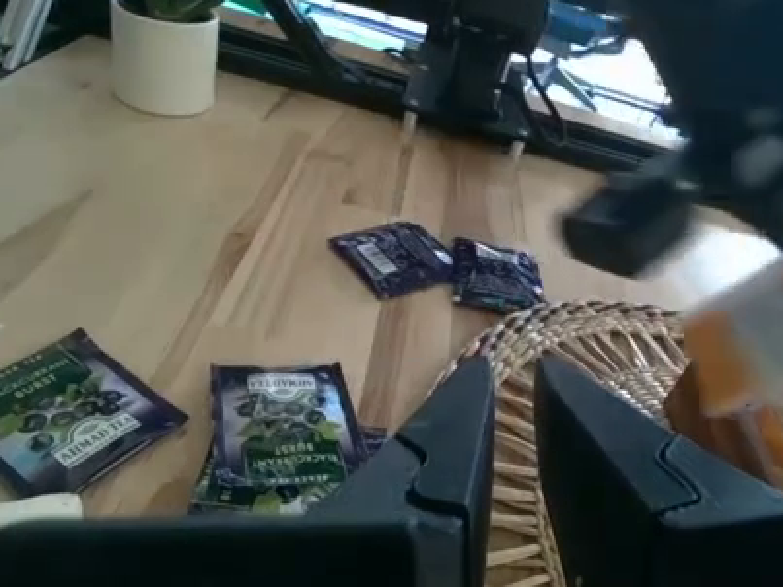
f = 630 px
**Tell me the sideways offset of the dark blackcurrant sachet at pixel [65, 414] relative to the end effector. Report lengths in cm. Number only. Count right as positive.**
-17.8

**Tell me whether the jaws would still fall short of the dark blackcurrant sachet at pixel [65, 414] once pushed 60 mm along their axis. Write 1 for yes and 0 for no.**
1

